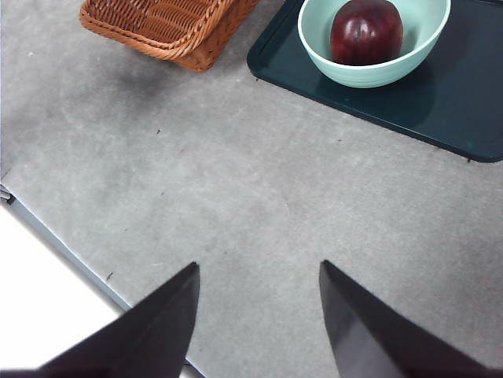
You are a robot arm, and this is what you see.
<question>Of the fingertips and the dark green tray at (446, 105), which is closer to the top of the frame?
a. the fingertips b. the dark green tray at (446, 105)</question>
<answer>b. the dark green tray at (446, 105)</answer>
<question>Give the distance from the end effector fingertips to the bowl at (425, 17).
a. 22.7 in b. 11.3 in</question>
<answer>b. 11.3 in</answer>
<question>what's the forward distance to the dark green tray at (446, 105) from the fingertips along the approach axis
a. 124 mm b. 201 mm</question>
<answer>b. 201 mm</answer>
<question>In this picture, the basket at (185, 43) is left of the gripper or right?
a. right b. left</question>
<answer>b. left</answer>
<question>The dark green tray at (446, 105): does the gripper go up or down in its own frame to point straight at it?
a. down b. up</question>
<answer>b. up</answer>
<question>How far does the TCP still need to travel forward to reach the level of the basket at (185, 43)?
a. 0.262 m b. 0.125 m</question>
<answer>a. 0.262 m</answer>
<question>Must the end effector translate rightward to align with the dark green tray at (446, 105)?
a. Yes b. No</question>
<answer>a. Yes</answer>
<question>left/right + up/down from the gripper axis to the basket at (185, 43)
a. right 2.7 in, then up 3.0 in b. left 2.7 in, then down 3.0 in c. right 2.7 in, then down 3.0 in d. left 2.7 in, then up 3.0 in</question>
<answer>d. left 2.7 in, then up 3.0 in</answer>
